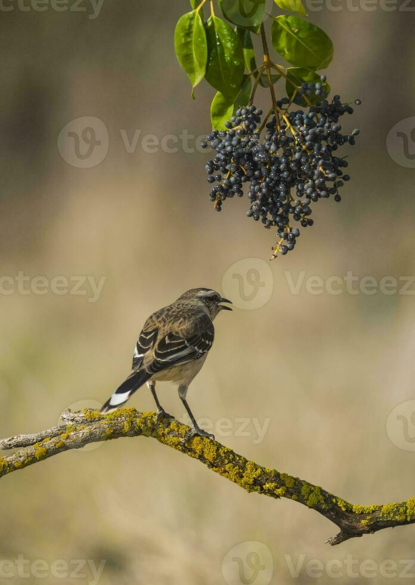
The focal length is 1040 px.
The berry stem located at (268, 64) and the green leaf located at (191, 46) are 8.6 cm apart.
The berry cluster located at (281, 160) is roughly 19.1 cm across.
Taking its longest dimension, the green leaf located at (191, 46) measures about 9.2 cm.
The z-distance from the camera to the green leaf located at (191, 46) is 112.6 cm.
